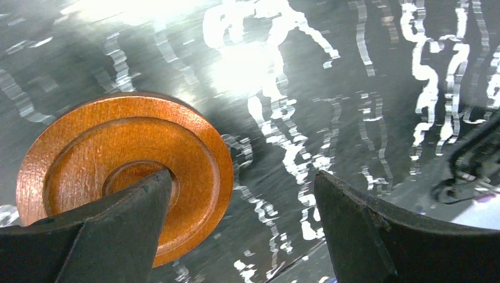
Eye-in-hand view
the brown wood coaster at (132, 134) from gripper fingertips - 6.3 centimeters.
